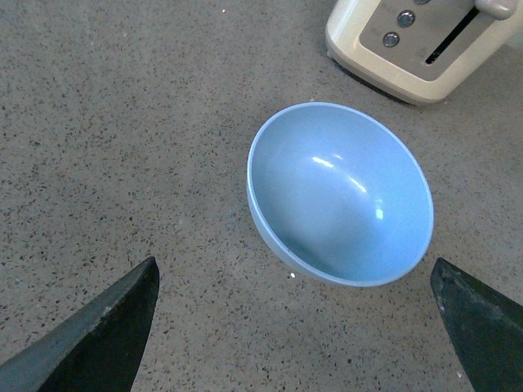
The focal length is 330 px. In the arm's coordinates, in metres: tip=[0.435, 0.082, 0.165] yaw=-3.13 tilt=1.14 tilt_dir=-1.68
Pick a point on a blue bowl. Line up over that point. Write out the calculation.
Blue bowl: at (340, 200)
Where the gripper would land: (220, 344)
Offset right in the image ≈ 0.087 m
Offset up in the image ≈ 0.112 m
Image right, in the arm's axes = (cos(yaw), sin(yaw)) = (cos(-3.13), sin(-3.13)) = (-1.000, -0.012)
Image up, in the arm's axes = (-sin(yaw), cos(yaw)) = (0.012, -1.000)
Move = offset right × image right + offset up × image up = 0.087 × (-1.000, -0.012) + 0.112 × (0.012, -1.000) = (-0.086, -0.113) m
Goal = tip + move = (0.435, 0.082) + (-0.086, -0.113) = (0.349, -0.031) m
Length of the move = √((-0.086)² + (-0.113)²) = 0.142 m
Already lined up (within 0.02 m)? 0.142 ≥ 0.02, so no
